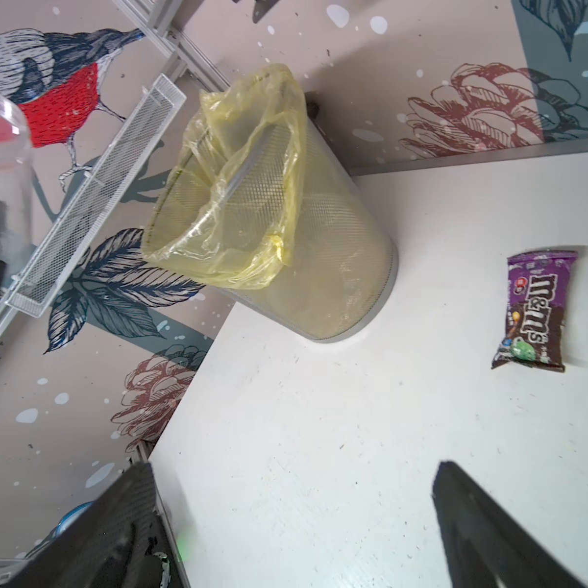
1. Left or right of the gripper: the purple packet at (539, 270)?
Right
2. i need the depth for the purple packet
Use cm. A rough figure will do.
34 cm
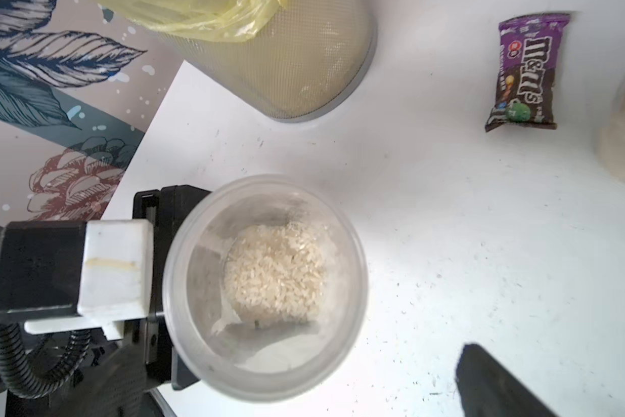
3. Left or right of the gripper: the purple packet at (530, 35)?
Right
4. i need the depth for the purple packet
Use cm. A rough figure will do.
35 cm
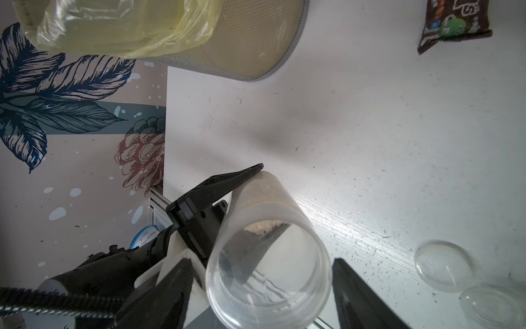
5. Left or right of the gripper: the yellow bag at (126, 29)?
Left
6. i need the depth for the yellow bag
Use cm. A rough figure will do.
13 cm
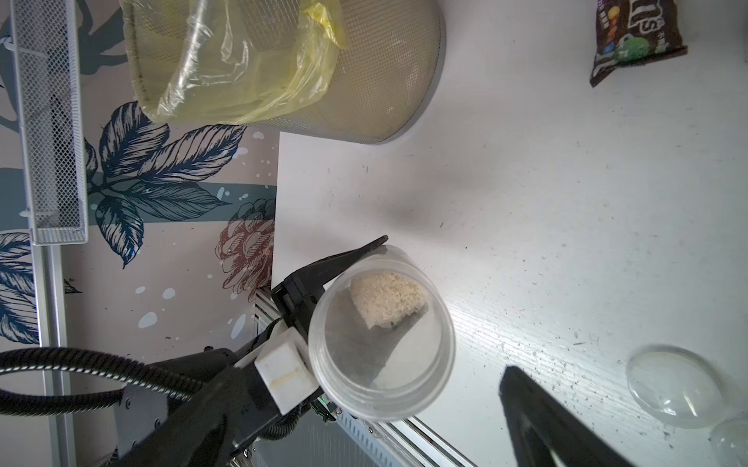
7. Left or right of the gripper: the yellow bag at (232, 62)?
Left
8. i need the depth for the yellow bag
Use cm. A rough figure will do.
17 cm
